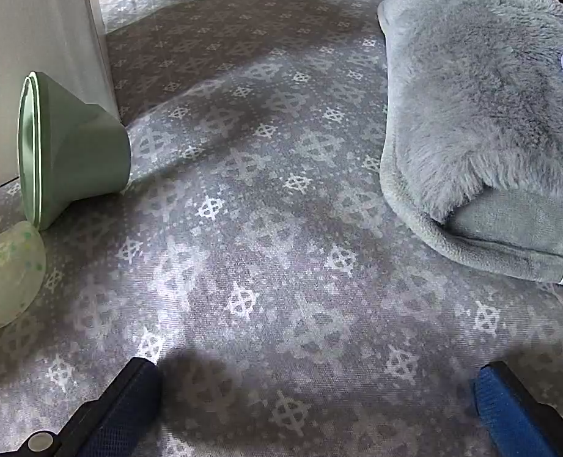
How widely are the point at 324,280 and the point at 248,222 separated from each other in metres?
0.036

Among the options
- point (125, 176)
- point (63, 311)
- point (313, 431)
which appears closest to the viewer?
point (313, 431)

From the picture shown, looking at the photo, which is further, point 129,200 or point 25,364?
point 129,200

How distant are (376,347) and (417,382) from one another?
0.054ft

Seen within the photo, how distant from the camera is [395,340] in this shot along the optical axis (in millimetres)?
107

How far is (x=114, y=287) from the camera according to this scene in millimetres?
125

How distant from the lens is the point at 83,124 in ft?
0.438

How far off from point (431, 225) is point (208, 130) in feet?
0.373

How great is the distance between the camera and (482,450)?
0.081 meters

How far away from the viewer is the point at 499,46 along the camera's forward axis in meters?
0.135

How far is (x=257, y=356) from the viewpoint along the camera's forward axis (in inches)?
4.21

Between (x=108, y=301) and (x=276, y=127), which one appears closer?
(x=108, y=301)

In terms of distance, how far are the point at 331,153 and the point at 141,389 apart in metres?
0.119

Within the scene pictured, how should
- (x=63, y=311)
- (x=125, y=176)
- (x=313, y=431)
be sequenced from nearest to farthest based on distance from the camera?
(x=313, y=431) < (x=63, y=311) < (x=125, y=176)

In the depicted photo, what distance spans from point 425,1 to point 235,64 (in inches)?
4.78

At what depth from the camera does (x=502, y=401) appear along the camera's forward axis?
77 millimetres

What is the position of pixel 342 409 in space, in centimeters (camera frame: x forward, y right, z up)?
(9.5, 1.6, -5.0)

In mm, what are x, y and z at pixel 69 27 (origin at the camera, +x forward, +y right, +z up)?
(140, -102, 96)

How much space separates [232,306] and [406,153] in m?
0.077

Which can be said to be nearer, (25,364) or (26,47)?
(25,364)

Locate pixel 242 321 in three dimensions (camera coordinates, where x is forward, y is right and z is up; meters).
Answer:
(0.114, -0.012, -0.029)

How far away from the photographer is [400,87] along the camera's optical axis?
0.485 feet

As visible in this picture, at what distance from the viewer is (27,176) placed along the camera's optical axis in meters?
0.150
